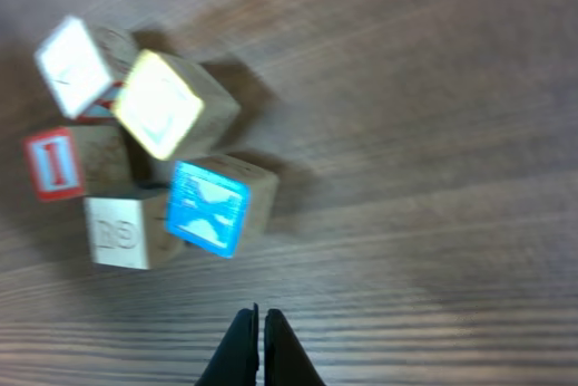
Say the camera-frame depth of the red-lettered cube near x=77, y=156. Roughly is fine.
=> 15 centimeters.
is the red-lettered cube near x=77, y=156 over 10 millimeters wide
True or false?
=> True.
